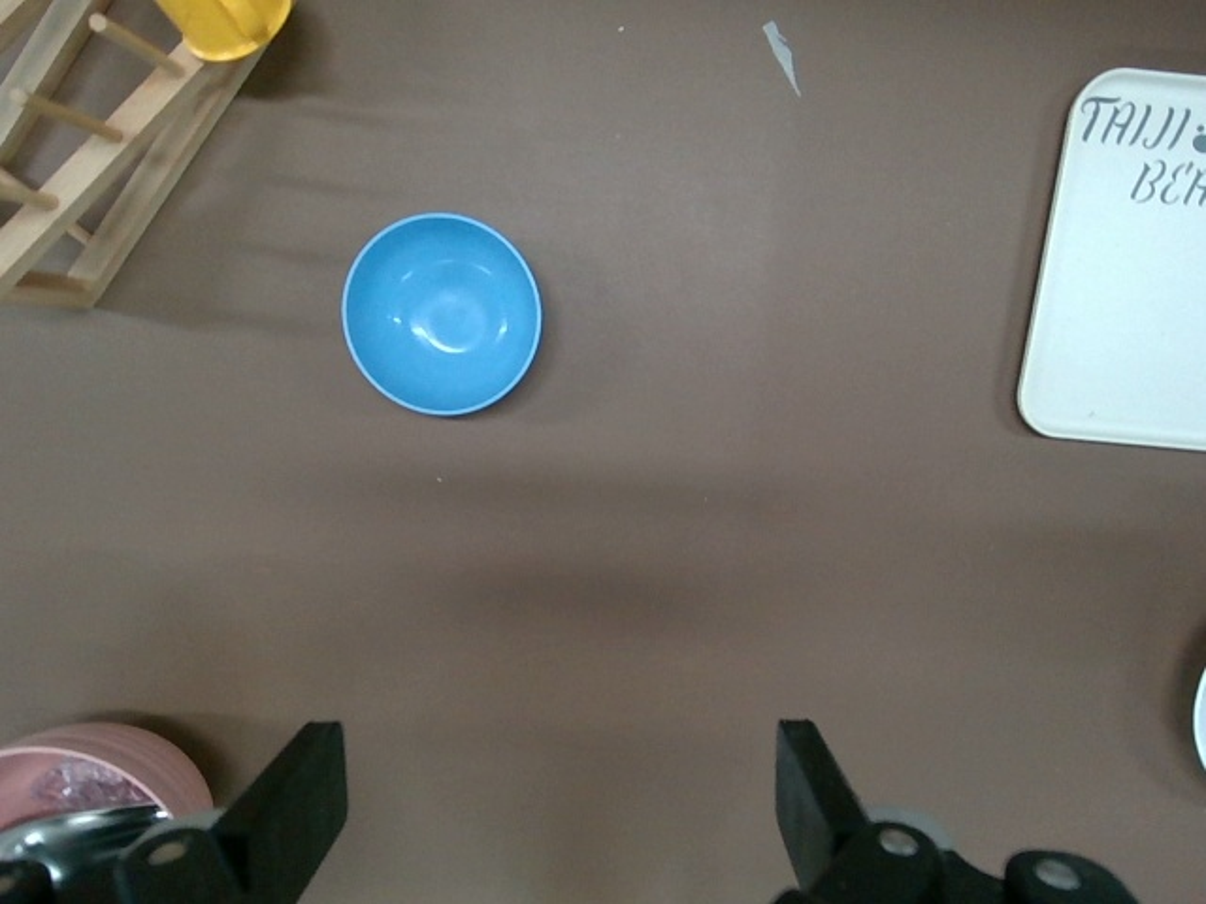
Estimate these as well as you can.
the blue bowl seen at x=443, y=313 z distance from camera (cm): 53.3
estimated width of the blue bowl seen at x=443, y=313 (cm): 13.6
